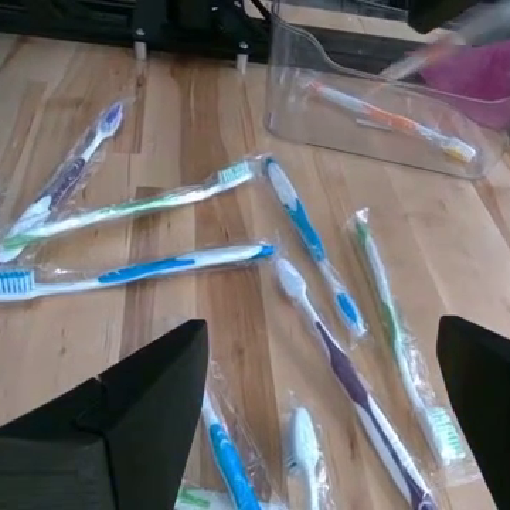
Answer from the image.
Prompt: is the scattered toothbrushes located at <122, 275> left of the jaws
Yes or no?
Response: yes

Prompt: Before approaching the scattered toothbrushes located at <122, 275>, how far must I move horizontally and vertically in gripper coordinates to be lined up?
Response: left by 11.7 centimeters, down by 6.0 centimeters

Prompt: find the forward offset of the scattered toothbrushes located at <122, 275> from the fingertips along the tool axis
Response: 17.4 centimeters

